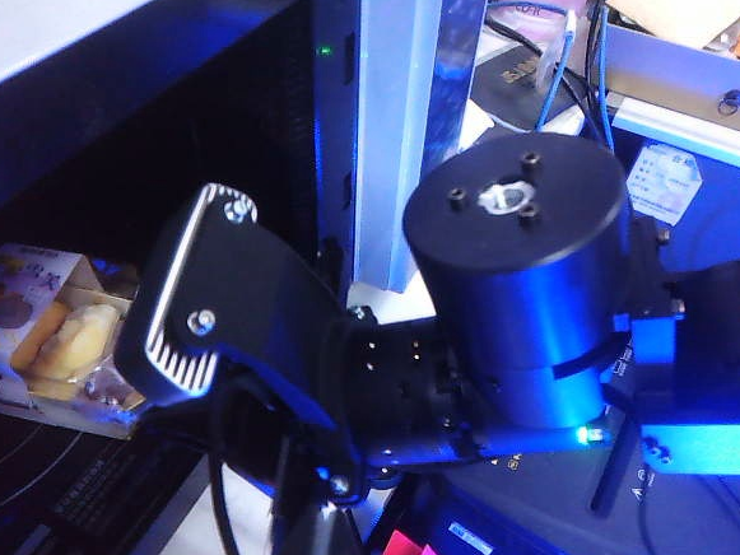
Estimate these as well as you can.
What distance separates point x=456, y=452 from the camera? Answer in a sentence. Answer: The range from the camera to point x=456, y=452 is 20.8 centimetres.
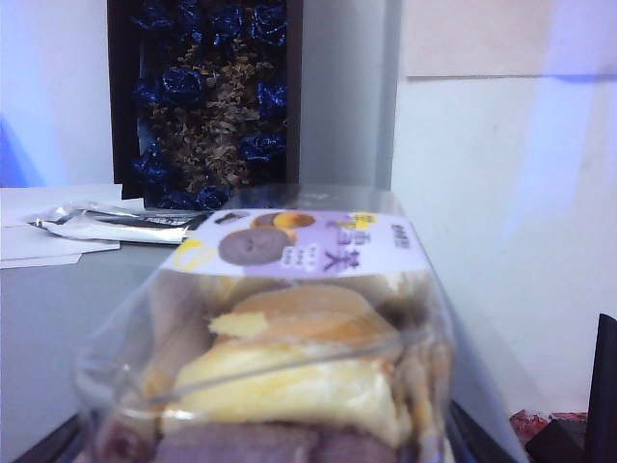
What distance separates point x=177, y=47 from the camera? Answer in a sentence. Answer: The range from the camera to point x=177, y=47 is 55.2 centimetres.
